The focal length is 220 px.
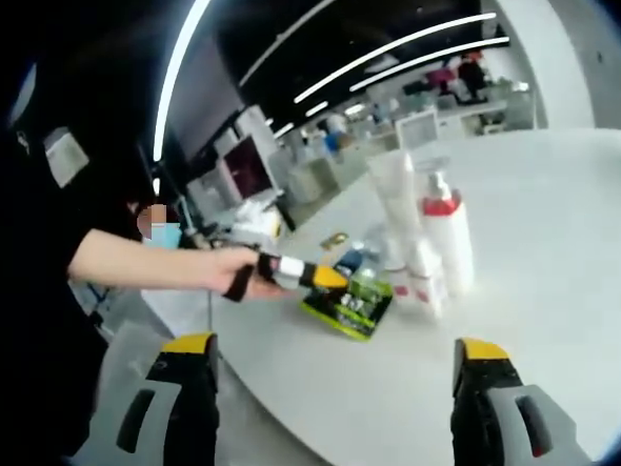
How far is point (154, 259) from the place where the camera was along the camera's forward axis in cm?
25.0

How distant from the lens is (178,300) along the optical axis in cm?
54.8

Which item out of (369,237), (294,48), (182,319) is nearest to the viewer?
(369,237)

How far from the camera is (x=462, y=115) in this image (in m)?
1.669

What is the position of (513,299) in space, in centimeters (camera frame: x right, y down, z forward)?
(22.7, 7.5, 16.5)

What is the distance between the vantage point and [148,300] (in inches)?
21.14

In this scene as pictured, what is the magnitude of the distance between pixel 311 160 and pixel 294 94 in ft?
6.427

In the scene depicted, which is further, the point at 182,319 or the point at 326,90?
the point at 326,90

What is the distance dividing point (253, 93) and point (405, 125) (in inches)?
140.96

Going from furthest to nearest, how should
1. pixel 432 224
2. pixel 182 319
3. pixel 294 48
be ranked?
pixel 294 48
pixel 182 319
pixel 432 224

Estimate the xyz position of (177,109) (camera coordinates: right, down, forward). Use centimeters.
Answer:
(-62.7, -56.5, 78.0)

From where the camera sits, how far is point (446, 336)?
0.189 meters

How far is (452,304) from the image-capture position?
0.718ft

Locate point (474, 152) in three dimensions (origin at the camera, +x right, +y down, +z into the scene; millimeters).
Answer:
(580, -299, 604)

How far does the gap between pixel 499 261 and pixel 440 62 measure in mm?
4340

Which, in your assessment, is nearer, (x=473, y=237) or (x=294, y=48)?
(x=473, y=237)

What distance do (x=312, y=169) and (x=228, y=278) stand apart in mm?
3356

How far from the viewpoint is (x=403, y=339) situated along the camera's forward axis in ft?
0.718

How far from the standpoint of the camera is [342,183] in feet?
10.254

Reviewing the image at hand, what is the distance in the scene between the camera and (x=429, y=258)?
18.1 cm

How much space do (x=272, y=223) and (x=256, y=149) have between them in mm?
482

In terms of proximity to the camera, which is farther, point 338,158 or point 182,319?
point 338,158

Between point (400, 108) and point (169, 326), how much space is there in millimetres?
4450
